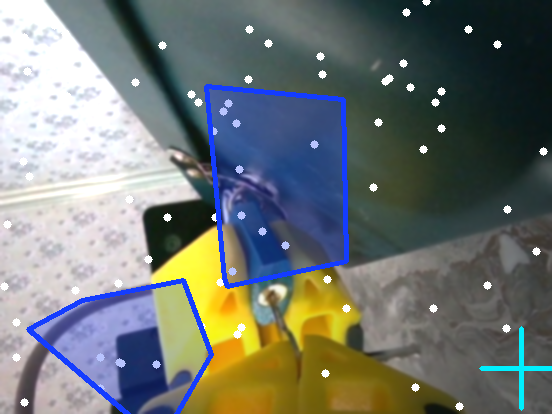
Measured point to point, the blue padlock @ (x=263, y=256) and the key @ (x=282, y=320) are 2 centimeters apart.
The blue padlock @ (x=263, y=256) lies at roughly 10 centimeters from the camera.
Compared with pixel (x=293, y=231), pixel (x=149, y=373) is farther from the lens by 4 centimeters.
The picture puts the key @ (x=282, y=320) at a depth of 11 centimeters.
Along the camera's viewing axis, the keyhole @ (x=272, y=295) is 10 centimeters out.
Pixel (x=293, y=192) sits 11 centimeters from the camera.
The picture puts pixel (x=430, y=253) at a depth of 28 centimeters.
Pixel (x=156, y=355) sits 16 centimeters from the camera.
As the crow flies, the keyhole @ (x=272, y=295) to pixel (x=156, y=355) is 8 centimeters.
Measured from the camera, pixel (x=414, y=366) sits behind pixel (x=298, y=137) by 28 centimeters.
